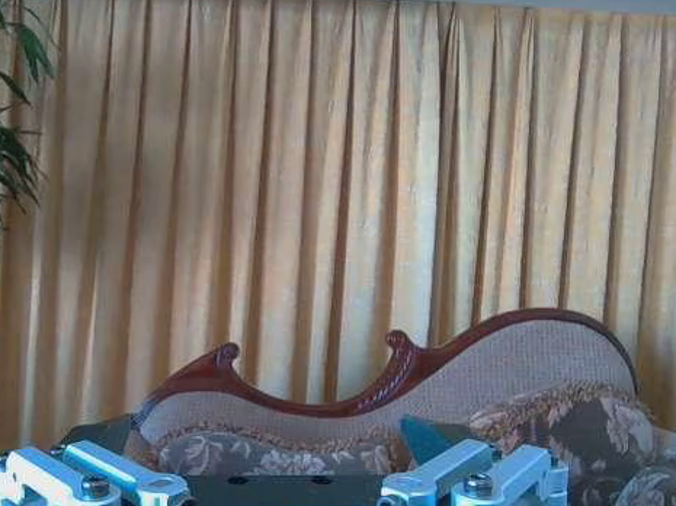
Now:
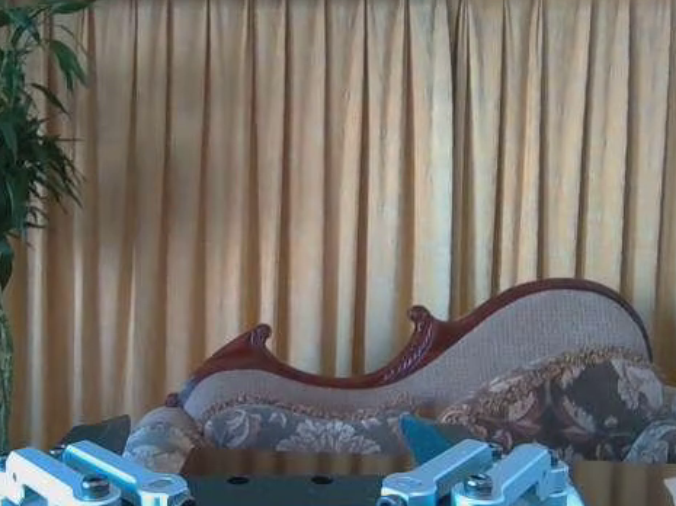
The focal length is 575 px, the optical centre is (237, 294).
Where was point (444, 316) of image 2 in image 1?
[423, 343]
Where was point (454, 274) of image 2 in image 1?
[434, 298]
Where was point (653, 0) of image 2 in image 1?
[644, 28]
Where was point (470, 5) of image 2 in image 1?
[461, 20]
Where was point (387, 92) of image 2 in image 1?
[373, 105]
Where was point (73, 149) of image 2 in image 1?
[37, 145]
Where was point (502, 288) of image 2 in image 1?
[483, 316]
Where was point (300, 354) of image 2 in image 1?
[269, 378]
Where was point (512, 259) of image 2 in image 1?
[494, 286]
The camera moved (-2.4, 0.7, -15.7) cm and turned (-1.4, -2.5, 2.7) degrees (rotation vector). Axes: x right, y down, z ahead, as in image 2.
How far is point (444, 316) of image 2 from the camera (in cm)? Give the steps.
Match in image 1: (423, 343)
Lens distortion: small
With the camera's turn undone = (423, 343) rotated by (1.4, 2.5, -2.7) degrees = (453, 320)
Parallax in x = 453 - 444 = 9 px, too small to triangulate
Depth ≈ 247.2 cm
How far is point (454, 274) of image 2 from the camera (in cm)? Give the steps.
Match in image 1: (434, 298)
Lens distortion: small
With the camera's turn undone = (434, 298) rotated by (1.4, 2.5, -2.7) degrees = (462, 274)
Parallax in x = 462 - 454 = 8 px, too small to triangulate
Depth ≈ 252.4 cm
